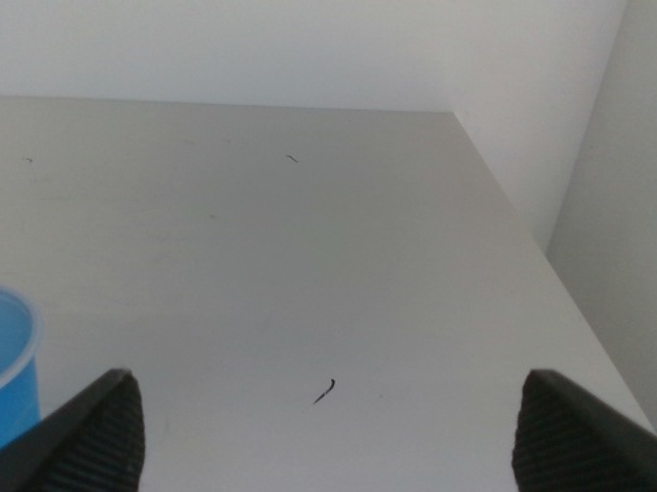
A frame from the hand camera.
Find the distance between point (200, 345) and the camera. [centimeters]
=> 32.4 centimeters.
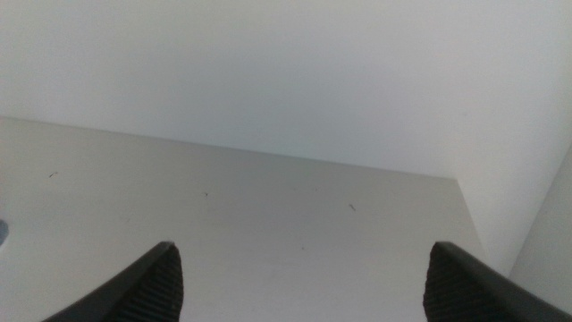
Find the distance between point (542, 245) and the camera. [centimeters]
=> 63.2 centimeters.
